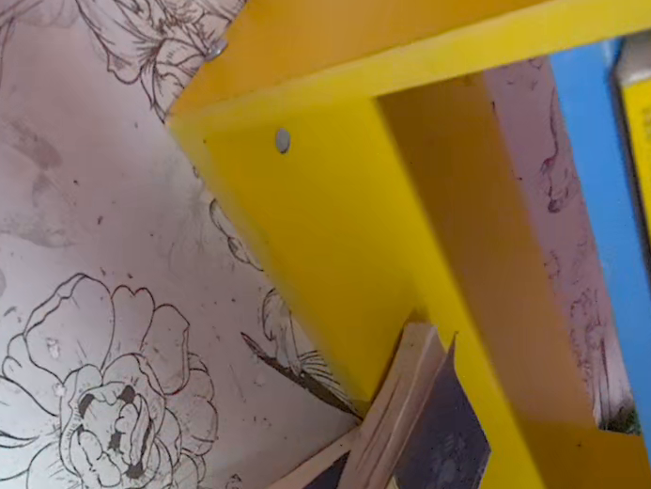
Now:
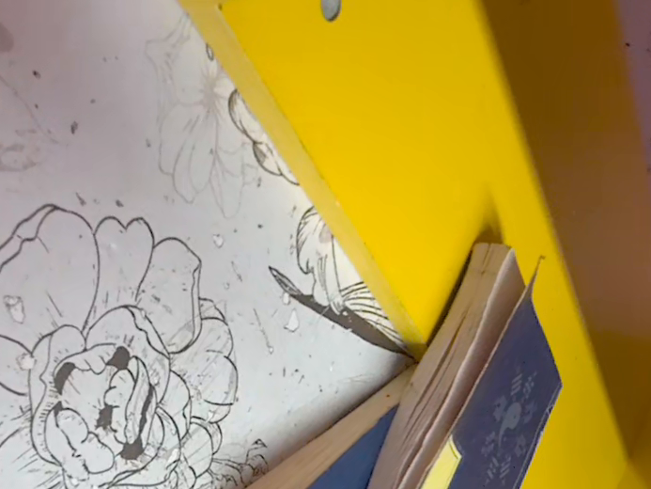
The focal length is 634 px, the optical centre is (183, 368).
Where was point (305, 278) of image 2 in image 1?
[270, 344]
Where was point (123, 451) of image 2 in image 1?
[128, 471]
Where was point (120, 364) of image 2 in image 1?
[128, 399]
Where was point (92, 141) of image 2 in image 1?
[112, 230]
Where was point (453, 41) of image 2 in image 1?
[376, 170]
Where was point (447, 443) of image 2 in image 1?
[391, 484]
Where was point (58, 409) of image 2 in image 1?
[80, 430]
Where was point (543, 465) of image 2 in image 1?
out of view
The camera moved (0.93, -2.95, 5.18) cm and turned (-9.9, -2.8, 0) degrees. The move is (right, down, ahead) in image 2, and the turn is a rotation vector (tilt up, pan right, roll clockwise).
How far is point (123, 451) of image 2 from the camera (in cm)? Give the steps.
Match in image 1: (128, 471)
Lens distortion: small, but non-square pixels can throw off triangulation
Depth by eye ~ 19.5 cm
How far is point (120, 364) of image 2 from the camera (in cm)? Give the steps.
Match in image 1: (128, 399)
Lens distortion: small
With the camera's turn undone = (128, 399) rotated by (9.9, 2.8, 0) degrees = (159, 289)
Disparity in y = 289 - 364 = -75 px
Pixels from centre = 289 - 368 = -79 px
Depth = (focal length * move down - pixels from centre * move ahead) / disparity = (634 * (-2.95) - (-79) * 5.18) / (-75) = (-1870.3 - (-409.22)) / (-75) = -1461.08 / (-75) = 19.5 cm
